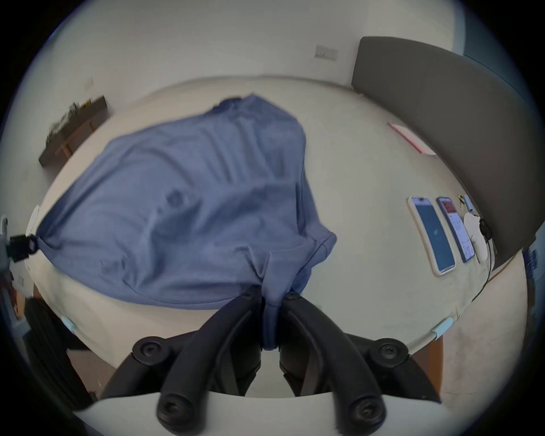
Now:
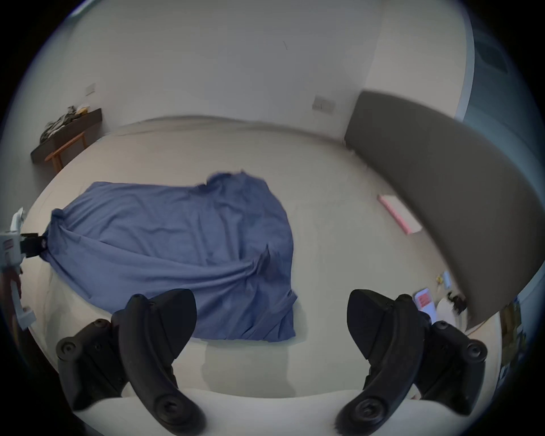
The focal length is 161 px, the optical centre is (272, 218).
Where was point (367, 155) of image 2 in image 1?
[375, 96]
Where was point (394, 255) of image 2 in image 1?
[410, 161]
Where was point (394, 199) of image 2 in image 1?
[404, 128]
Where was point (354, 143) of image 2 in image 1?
[361, 86]
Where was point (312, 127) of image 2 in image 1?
[317, 75]
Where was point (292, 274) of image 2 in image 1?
[308, 153]
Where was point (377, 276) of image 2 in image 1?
[396, 170]
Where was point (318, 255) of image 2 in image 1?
[332, 144]
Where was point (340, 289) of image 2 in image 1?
[360, 170]
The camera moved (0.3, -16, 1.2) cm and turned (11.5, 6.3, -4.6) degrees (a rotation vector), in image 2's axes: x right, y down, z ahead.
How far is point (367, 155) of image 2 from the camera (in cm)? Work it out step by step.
In image 1: (375, 96)
Lens distortion: too large to triangulate
Depth: about 89.6 cm
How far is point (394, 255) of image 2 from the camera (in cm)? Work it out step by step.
In image 1: (410, 161)
Lens distortion: too large to triangulate
Depth: about 36.0 cm
